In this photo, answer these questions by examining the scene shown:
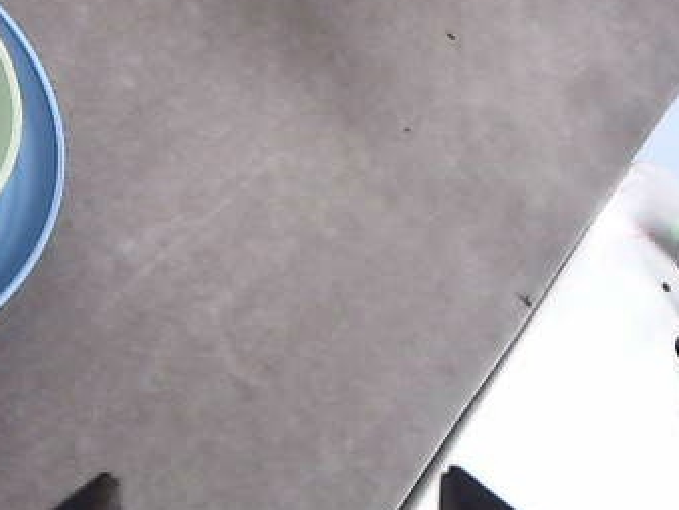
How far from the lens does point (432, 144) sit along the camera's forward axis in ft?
1.589

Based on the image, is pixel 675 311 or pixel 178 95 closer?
pixel 178 95

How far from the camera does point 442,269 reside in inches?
17.75

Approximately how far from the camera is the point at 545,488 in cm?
42.2

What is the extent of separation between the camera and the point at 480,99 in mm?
518

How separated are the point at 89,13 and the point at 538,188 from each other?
252 mm

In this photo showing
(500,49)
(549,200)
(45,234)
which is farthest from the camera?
(500,49)

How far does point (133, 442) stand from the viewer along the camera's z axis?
1.118ft

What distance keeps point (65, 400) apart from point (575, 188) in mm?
313

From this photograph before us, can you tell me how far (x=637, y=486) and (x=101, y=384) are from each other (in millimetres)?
264

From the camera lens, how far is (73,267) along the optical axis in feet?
1.178

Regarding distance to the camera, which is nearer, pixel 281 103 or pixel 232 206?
pixel 232 206

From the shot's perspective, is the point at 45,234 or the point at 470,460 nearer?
the point at 45,234

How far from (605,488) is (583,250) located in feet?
0.426

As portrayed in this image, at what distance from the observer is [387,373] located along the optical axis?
40.9cm

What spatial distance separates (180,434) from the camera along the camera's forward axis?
35.1 cm

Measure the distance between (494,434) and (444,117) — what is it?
0.569 feet

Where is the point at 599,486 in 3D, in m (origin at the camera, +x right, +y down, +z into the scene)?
(0.122, 0.109, 0.437)

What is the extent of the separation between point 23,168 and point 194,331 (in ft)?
0.319

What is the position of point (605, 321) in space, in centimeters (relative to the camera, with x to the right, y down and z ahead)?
(13.9, 3.5, 48.8)

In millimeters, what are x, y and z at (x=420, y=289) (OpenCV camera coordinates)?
(38, 16, 439)

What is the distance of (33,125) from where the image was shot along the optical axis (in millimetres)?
328

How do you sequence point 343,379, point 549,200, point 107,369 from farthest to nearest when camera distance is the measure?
point 549,200 > point 343,379 > point 107,369
